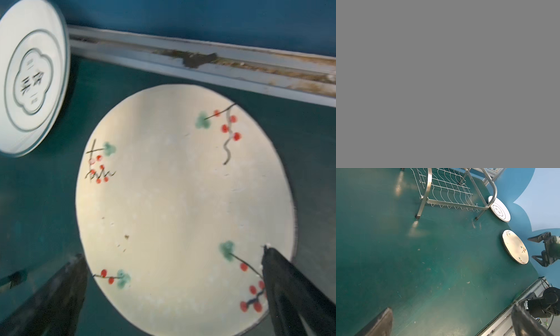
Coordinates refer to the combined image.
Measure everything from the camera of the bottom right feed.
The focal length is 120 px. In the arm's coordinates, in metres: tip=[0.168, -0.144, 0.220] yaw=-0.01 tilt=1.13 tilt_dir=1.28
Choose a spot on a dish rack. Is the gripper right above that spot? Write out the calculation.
Dish rack: pixel (428, 173)
Where the gripper would land: (398, 322)
Gap right in the image ≈ -0.023 m (measured parallel to the ground, though from here the point appears right of the landing spot)
Gap up in the image ≈ 0.283 m
Image right, in the arm's axes = (cos(yaw), sin(yaw)) = (cos(-0.01), sin(-0.01)) = (1.000, -0.010)
Image up, in the arm's axes = (-sin(yaw), cos(yaw)) = (0.010, 1.000)
Move = gap right × image right + gap up × image up = -0.023 × (1.000, -0.010) + 0.283 × (0.010, 1.000) = (-0.020, 0.283) m
Target = tip + move = (0.168, -0.144) + (-0.020, 0.283) = (0.148, 0.139) m
Length of the move = √((-0.020)² + 0.283²) = 0.284 m
Lined up (within 0.02 m)? 0.284 ≥ 0.02, so no
